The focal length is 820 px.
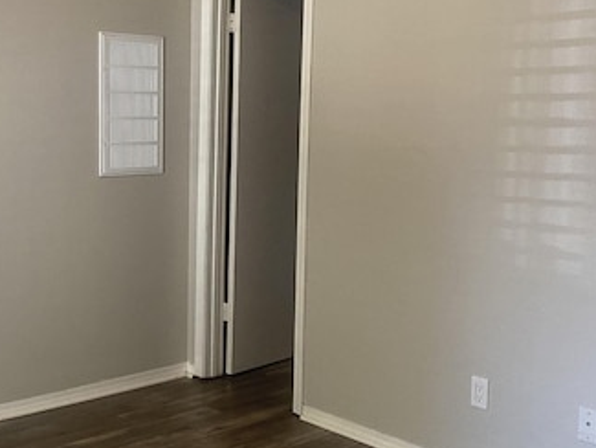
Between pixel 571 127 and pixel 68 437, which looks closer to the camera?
pixel 571 127

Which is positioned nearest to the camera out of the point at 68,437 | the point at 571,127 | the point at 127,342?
the point at 571,127

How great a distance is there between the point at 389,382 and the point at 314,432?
0.43 metres

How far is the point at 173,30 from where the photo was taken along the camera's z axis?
4085 mm

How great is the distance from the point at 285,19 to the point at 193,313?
5.39 feet

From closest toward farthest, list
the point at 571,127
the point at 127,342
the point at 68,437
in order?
the point at 571,127 → the point at 68,437 → the point at 127,342

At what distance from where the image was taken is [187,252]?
432 centimetres

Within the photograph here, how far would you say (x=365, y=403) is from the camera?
3634 mm

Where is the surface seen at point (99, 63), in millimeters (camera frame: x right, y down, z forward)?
(-940, -763, 3777)

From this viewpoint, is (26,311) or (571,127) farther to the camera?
(26,311)

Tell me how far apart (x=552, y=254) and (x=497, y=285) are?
249 mm

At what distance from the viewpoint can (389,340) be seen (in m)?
3.52

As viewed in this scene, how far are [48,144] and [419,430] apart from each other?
2017 millimetres

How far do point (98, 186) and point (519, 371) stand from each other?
2.03 m

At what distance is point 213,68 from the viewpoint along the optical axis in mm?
4102

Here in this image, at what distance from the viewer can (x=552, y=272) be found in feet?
9.88

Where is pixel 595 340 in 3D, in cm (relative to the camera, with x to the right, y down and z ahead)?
(98, 38, 293)

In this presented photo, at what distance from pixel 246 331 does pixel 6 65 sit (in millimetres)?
1918

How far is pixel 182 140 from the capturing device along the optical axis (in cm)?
421

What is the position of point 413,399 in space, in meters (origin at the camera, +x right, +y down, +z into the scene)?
(0.46, 0.70, 3.47)

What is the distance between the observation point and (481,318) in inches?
127

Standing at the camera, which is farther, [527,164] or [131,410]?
[131,410]

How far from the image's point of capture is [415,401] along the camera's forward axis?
346 centimetres
